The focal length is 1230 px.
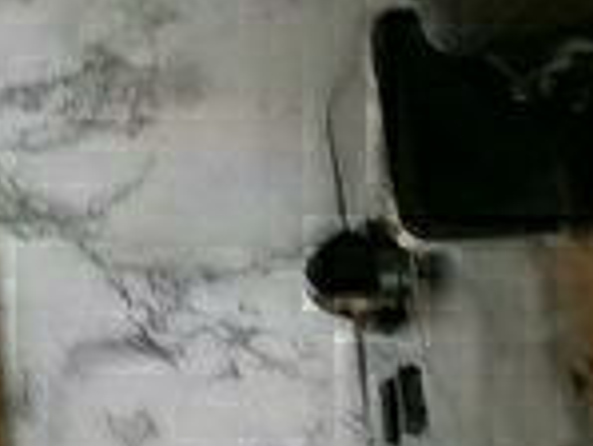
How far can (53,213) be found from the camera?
0.331 metres

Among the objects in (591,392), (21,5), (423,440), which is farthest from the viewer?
(21,5)

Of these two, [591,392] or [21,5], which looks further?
[21,5]

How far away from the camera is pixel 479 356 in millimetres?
233

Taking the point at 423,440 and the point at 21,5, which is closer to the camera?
the point at 423,440

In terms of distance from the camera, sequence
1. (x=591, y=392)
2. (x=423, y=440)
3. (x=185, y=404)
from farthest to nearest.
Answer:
(x=185, y=404) → (x=423, y=440) → (x=591, y=392)

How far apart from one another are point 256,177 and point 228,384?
60 mm

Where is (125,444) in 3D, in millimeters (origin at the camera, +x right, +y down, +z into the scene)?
(-44, 57, 316)

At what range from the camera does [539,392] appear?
0.209 meters

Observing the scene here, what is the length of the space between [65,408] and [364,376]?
80mm

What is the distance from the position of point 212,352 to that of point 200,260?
26 mm

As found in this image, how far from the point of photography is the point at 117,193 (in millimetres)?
336

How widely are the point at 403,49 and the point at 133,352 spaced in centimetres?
15.4

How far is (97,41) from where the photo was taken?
34.9cm

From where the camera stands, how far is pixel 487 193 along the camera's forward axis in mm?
193

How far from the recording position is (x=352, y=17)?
1.205 feet

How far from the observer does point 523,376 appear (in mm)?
215

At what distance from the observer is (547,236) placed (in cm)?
20.6

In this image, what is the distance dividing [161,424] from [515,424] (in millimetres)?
127

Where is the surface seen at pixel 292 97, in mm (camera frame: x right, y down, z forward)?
(-1, -36, 355)

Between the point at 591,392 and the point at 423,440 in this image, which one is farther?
the point at 423,440

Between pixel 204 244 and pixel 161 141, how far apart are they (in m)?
0.032

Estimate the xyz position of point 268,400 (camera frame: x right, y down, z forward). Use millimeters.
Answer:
(-7, 47, 327)
